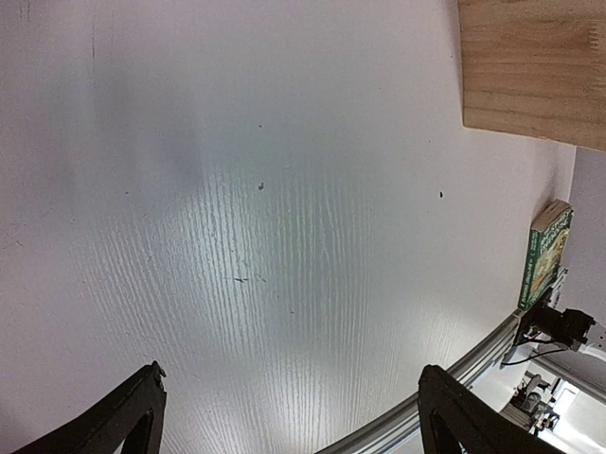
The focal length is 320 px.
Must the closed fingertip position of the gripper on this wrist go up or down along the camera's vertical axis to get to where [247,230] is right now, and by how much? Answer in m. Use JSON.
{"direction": "up", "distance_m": 0.047}

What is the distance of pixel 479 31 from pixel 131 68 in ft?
0.938

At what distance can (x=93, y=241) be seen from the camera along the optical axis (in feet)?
0.500

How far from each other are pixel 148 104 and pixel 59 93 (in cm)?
4.9

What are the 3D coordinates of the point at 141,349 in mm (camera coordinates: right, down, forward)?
(-100, 84, 182)

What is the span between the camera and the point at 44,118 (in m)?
0.122

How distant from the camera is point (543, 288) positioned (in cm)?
54.5

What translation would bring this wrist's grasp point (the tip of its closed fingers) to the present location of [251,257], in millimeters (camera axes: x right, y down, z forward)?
(-27, -29, 111)

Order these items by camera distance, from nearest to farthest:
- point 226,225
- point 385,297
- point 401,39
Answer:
point 226,225, point 401,39, point 385,297

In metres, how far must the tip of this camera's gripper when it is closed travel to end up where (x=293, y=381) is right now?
0.187

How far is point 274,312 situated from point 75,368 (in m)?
0.147

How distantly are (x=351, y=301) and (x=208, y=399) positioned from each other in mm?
143

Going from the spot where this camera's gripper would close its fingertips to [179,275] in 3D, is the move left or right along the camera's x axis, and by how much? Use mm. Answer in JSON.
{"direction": "left", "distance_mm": 69}

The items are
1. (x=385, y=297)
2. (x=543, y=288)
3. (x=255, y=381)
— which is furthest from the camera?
(x=543, y=288)

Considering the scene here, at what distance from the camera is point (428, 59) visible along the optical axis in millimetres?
232

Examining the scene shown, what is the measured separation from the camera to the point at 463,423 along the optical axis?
0.063 meters

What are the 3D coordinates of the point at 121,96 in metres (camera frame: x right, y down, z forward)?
(-0.088, -0.064, 0.140)

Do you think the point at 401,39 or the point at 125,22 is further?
the point at 401,39

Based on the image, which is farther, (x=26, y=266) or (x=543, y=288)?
(x=543, y=288)

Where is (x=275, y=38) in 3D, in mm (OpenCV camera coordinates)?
(-12, -108, 169)

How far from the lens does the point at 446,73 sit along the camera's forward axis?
0.247 metres

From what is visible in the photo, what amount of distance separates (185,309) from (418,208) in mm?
208

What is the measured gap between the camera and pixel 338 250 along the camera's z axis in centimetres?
23.9

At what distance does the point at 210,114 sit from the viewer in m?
0.166

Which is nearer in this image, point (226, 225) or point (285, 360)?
point (226, 225)

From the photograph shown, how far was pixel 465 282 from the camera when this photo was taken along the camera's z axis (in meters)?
0.365

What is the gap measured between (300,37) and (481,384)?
0.717 meters
